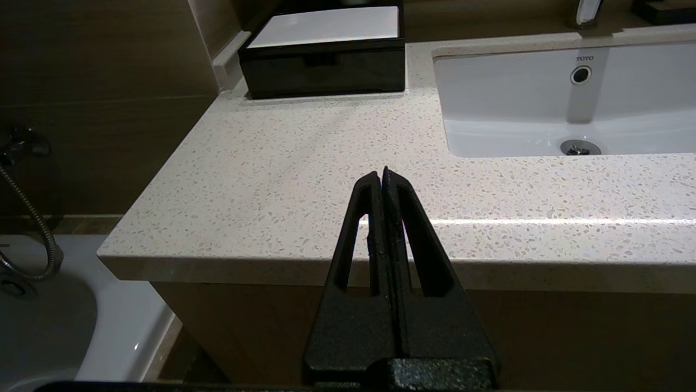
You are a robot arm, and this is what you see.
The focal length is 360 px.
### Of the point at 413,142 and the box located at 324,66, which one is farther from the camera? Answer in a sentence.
The box located at 324,66 is the more distant one.

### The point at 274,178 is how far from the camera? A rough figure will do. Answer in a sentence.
It's roughly 369mm from the lens.

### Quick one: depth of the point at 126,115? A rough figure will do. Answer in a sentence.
The point at 126,115 sits about 587mm away.

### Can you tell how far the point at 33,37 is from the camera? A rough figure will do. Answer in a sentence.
The camera is 514mm from the point at 33,37.

